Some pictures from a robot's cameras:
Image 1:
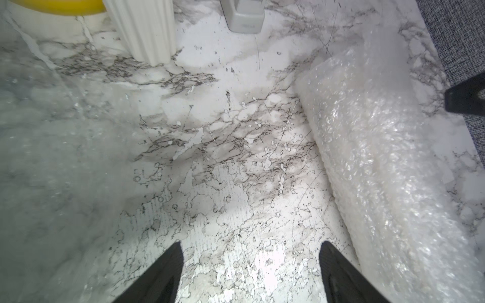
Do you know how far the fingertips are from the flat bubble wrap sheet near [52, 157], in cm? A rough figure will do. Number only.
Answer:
19
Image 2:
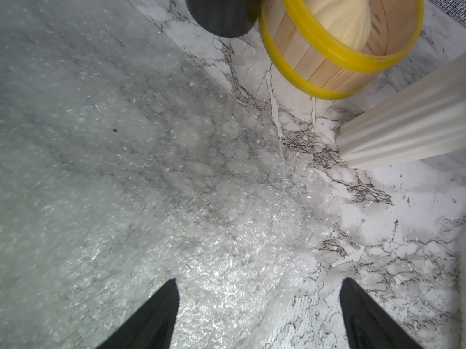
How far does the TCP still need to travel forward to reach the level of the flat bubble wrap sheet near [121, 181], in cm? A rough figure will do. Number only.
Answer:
9
